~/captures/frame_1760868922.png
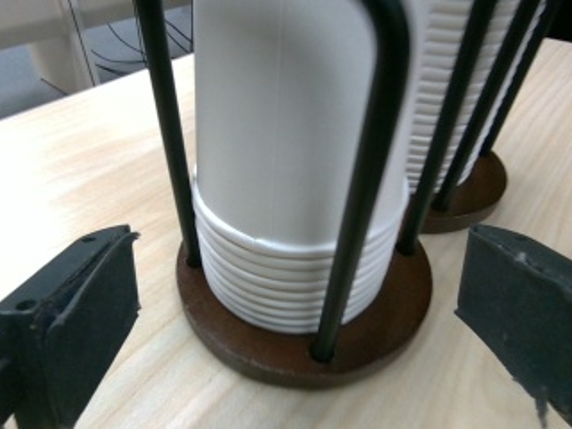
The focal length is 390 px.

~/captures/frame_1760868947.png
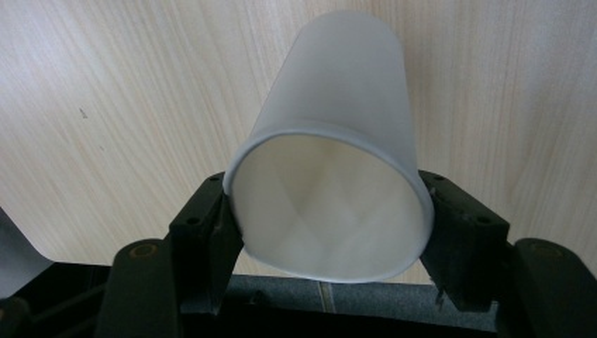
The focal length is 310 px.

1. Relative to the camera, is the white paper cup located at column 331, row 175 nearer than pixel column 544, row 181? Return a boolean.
true
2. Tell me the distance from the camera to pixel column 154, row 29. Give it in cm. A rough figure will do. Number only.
20
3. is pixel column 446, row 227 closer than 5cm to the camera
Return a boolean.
false
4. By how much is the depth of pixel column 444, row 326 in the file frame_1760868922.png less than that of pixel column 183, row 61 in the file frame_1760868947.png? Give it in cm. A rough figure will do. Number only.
6
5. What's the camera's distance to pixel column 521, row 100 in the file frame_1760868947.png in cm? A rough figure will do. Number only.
18
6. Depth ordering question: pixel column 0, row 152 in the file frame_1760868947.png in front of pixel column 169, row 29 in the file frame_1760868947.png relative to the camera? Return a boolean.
false
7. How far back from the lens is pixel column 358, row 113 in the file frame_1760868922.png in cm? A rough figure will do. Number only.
9
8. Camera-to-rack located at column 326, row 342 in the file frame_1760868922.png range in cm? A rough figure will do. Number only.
12
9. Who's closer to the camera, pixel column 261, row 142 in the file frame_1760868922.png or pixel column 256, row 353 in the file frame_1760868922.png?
pixel column 261, row 142 in the file frame_1760868922.png
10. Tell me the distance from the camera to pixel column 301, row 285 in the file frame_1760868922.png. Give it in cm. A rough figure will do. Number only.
12
